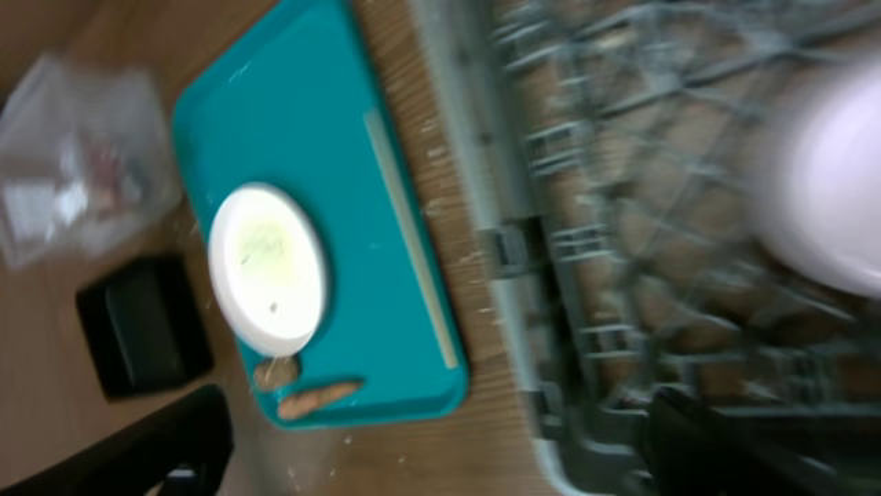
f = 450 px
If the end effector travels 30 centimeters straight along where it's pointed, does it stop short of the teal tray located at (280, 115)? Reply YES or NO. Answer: YES
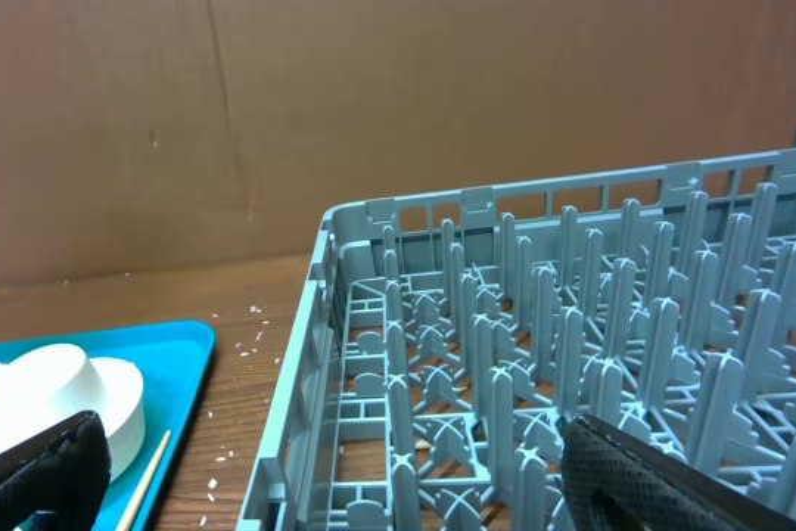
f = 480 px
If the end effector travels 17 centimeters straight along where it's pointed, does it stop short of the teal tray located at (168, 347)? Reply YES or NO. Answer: YES
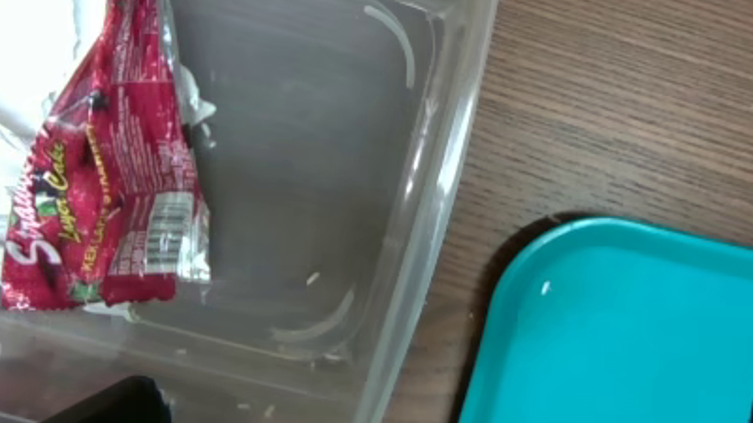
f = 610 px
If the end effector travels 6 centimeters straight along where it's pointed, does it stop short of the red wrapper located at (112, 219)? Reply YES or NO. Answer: YES
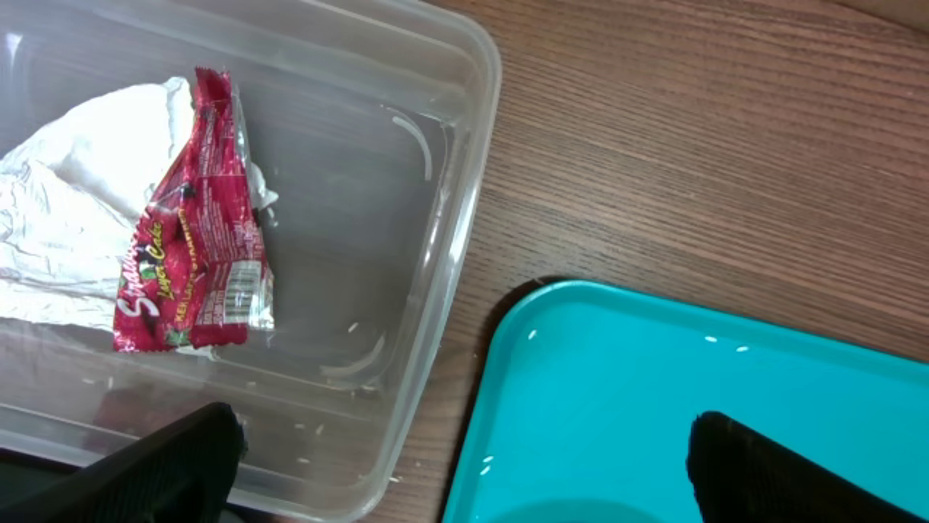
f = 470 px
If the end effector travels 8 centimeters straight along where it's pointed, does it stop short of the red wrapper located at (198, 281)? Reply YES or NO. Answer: YES
